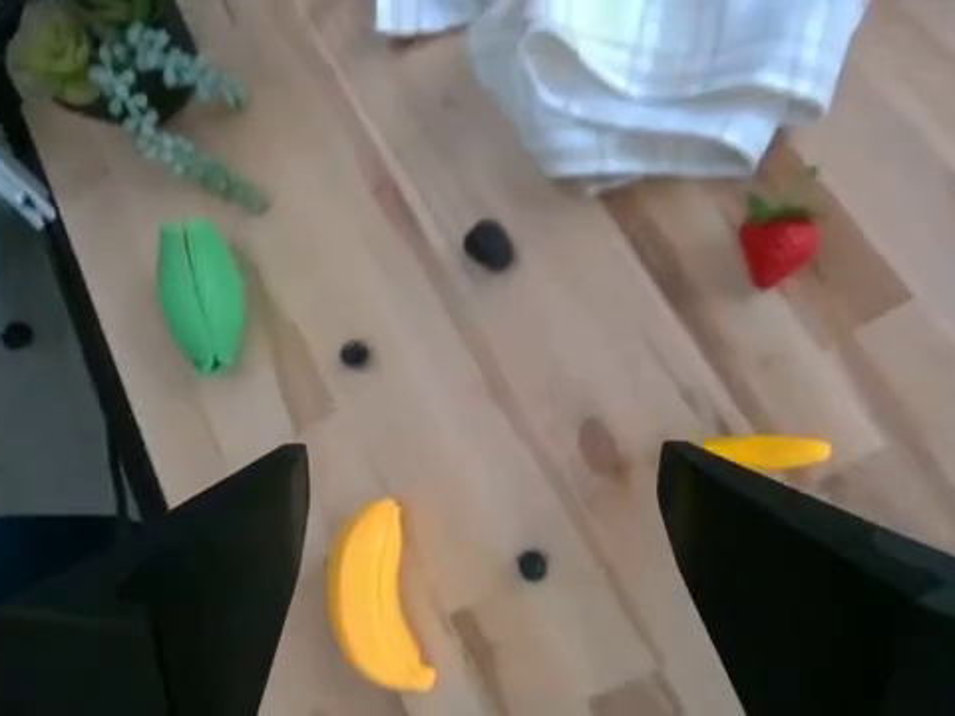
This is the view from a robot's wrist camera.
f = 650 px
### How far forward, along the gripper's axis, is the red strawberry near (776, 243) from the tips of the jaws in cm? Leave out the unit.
18.3

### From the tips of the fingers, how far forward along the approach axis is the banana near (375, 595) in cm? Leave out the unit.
16.3

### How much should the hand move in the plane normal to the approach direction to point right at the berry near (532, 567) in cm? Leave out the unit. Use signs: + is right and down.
3.9, 15.2

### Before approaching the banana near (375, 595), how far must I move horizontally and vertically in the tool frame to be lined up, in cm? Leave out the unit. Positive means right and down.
-3.9, 16.9

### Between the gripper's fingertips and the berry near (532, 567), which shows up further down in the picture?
the berry near (532, 567)

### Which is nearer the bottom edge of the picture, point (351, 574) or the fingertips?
point (351, 574)

